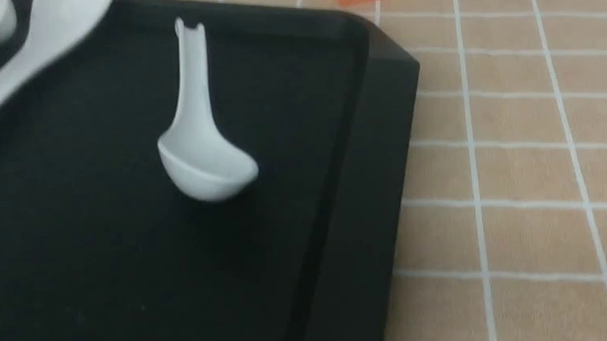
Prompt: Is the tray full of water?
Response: No, it isn't.

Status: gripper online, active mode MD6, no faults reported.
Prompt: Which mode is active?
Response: The active mode is MD6.

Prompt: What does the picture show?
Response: A white ladle-shaped spoon and part of another white utensil lie on a black tray, on a tan surface with a white grid pattern.

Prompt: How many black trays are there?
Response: Just one.

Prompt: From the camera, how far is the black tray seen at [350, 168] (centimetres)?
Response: 27.1

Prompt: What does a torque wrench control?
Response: How tightly a fastener is turned.

